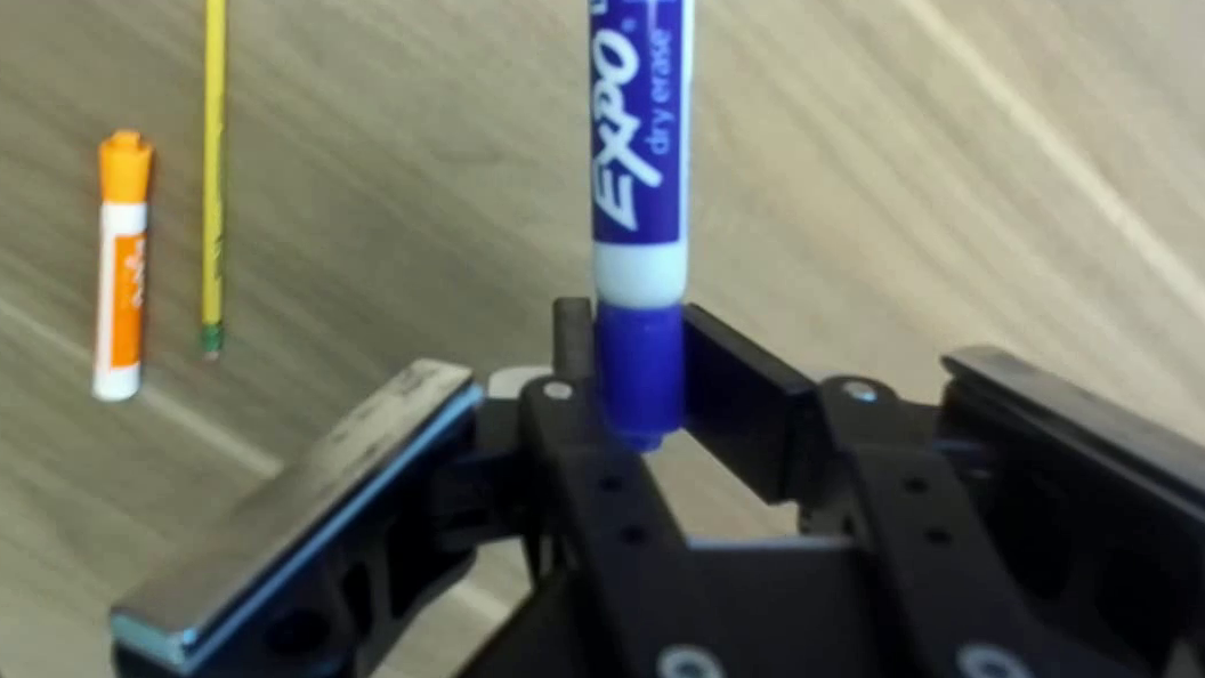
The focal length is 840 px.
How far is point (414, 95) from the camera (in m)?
0.335
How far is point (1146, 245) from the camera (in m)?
0.367
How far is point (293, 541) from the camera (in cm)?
9.2
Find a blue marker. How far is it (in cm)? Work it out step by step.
Position in the image: (648, 216)
Opposite edges: (592, 154), (687, 154)
Apparent size = 687 - 592 = 95 px
True size: about 1.7 cm
Depth = focal length * true size / apparent size = 840 * 1.7 / 95 = 15.0 cm
